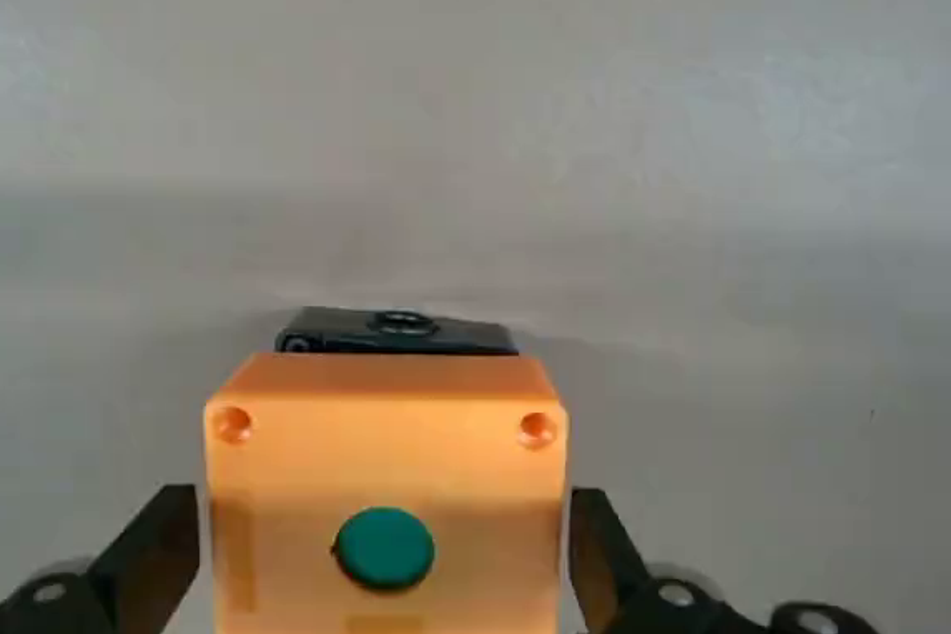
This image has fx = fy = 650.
Where along the depth axis is the orange button box at column 386, row 455, counting from the camera?
A: 13.5 centimeters
B: 28.5 centimeters
C: 60.1 centimeters
Answer:
A
Please check if the green button at column 383, row 546's width goes beyond 0.96 centimeters.
A: Yes
B: No
Answer:
A
Tell me the distance from the viewpoint to the green button at column 383, row 546.
A: 19.9 centimeters
B: 13.7 centimeters
Answer:
B
How far into the scene is the black block at column 399, row 331, counting from the camera?
A: 27.9 centimeters
B: 19.0 centimeters
Answer:
B
